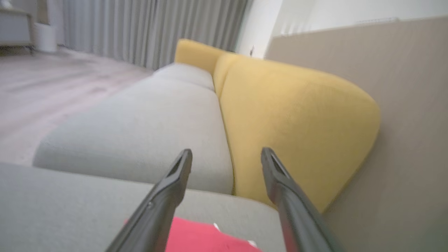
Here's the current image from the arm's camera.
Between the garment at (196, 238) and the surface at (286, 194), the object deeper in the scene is the garment at (196, 238).
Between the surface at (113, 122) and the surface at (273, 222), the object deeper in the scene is the surface at (113, 122).
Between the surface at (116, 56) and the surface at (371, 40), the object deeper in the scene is the surface at (116, 56).
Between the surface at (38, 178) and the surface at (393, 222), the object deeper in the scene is the surface at (393, 222).
